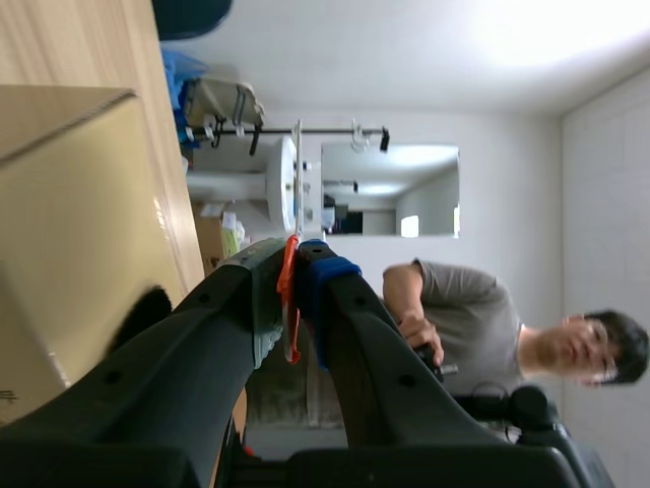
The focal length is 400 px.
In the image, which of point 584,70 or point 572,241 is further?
point 572,241

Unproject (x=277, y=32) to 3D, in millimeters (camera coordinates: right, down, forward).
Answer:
(-214, -838, 1578)

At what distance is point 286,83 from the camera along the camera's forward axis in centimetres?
203.2

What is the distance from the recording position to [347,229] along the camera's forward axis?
2607 mm

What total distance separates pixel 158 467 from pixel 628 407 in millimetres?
2453

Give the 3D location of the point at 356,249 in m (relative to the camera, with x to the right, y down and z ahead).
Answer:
(0.157, 0.049, 2.432)

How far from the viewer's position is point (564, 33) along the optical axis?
1.544 meters

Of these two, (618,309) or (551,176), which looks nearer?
(618,309)

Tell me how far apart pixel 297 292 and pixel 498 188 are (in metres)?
2.523

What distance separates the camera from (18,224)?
10.5 centimetres

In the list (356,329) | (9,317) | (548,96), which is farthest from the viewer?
(548,96)

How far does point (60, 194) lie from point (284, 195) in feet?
6.813

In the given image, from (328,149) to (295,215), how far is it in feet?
1.556

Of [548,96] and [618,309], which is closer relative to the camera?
[618,309]

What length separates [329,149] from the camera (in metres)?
2.506

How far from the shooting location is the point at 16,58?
0.777 ft

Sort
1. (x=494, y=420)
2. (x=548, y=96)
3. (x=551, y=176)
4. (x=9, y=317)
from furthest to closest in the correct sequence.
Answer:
(x=551, y=176) > (x=548, y=96) > (x=494, y=420) > (x=9, y=317)

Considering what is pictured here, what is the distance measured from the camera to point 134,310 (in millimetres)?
171

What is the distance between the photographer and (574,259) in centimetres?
226.2

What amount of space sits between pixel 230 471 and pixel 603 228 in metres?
2.124

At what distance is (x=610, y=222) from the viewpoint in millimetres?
1986

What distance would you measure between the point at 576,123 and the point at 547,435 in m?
2.039

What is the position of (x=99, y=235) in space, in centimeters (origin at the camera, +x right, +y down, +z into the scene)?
(-8.4, -0.2, 14.3)
